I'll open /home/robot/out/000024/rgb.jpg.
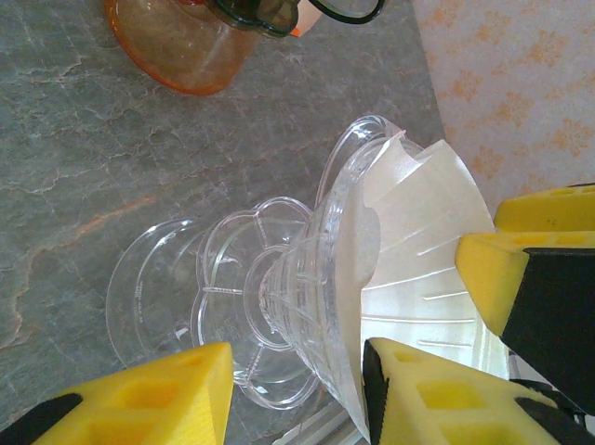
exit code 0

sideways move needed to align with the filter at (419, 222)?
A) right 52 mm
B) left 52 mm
A)
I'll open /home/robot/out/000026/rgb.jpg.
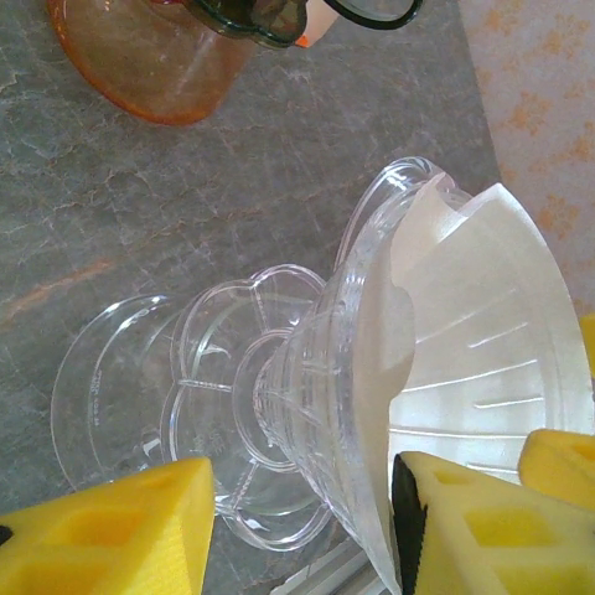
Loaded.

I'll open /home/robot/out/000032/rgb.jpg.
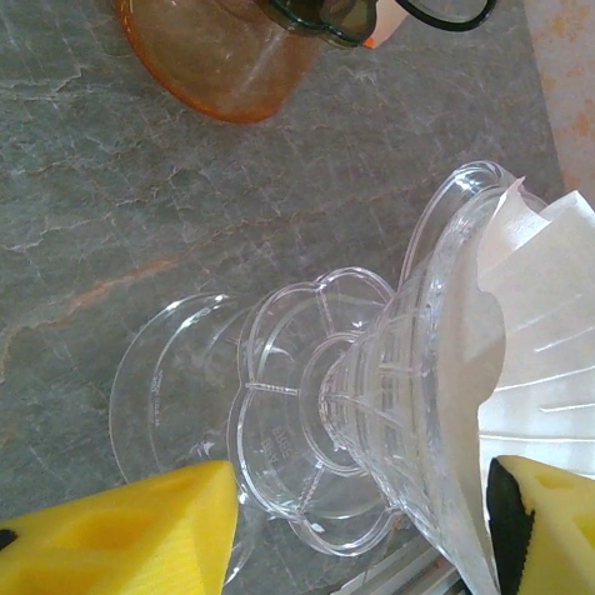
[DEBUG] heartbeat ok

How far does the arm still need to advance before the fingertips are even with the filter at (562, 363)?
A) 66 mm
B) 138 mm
A)
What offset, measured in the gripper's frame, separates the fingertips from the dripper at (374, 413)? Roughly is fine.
Right 3 mm / up 1 mm / forward 20 mm.
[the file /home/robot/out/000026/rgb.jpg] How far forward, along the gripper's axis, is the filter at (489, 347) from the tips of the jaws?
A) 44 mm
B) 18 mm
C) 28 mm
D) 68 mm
D)
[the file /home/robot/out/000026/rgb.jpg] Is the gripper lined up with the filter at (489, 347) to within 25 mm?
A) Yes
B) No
B)
